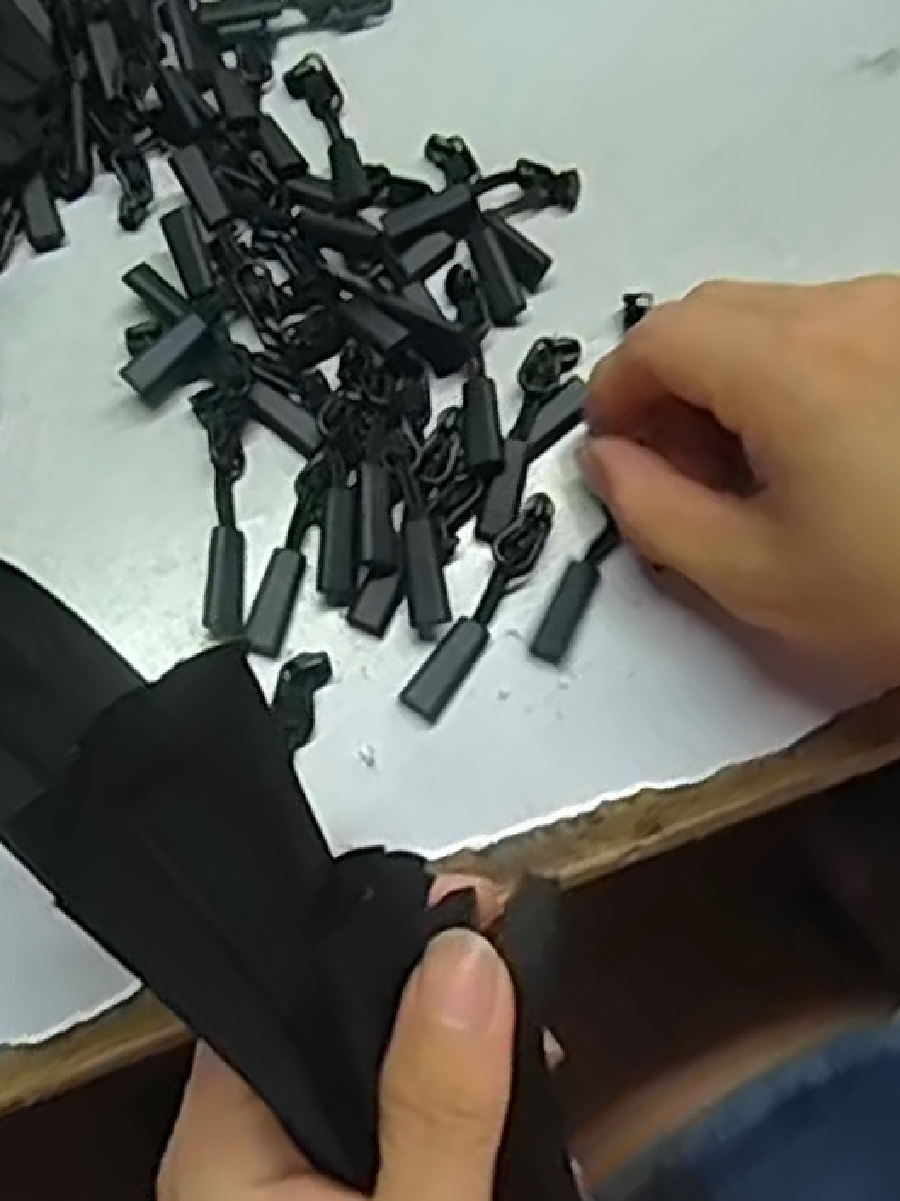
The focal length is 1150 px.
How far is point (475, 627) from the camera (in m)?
0.254
